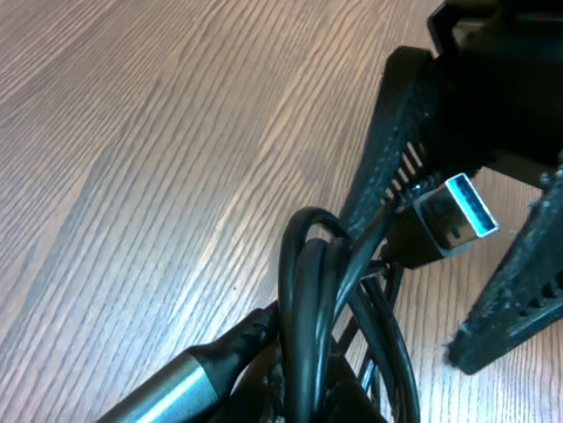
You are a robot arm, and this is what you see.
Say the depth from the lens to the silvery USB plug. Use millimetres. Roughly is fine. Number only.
129
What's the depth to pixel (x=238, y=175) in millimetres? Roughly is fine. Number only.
357
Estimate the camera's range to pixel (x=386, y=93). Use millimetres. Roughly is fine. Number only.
138
